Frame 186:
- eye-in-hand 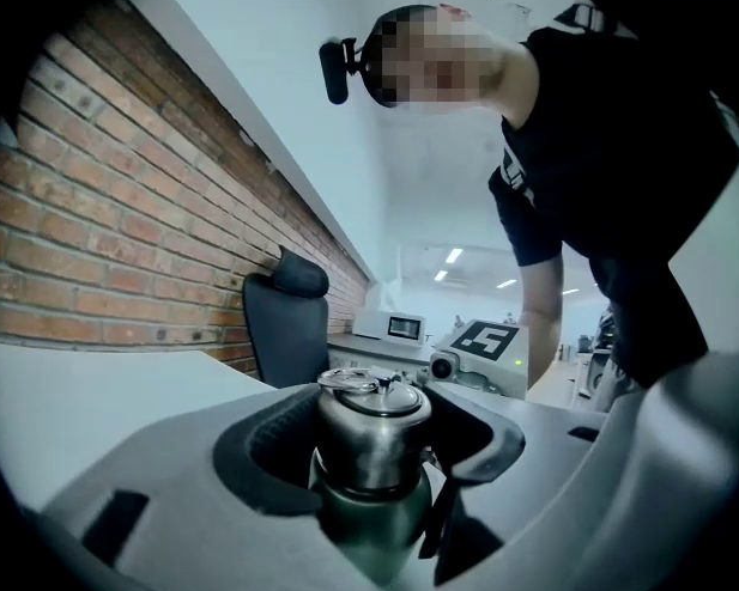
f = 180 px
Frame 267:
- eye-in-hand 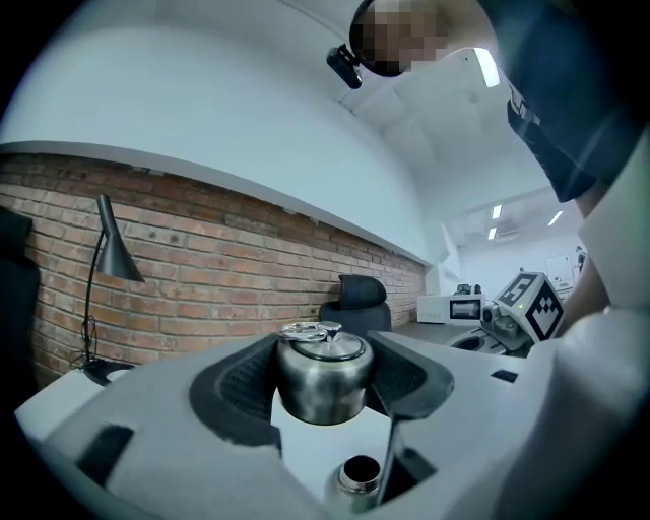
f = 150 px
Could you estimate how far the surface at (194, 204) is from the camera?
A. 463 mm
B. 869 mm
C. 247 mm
A

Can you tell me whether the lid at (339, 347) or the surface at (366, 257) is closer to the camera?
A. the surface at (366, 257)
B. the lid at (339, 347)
B

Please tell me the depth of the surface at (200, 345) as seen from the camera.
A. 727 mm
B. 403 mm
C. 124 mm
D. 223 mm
B

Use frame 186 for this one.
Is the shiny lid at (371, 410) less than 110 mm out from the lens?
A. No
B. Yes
B

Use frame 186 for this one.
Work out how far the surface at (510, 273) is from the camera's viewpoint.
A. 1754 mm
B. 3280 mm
B

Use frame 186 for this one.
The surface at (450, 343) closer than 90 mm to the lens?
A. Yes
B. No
B

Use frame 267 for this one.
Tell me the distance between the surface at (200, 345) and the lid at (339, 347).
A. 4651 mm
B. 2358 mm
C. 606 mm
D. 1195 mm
C

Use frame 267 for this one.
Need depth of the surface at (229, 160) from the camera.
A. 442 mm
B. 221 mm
A

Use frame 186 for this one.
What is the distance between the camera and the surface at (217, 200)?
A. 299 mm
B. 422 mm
B

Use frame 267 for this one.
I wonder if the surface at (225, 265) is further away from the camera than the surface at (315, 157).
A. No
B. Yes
A

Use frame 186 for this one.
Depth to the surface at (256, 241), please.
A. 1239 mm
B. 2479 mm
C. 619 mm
C

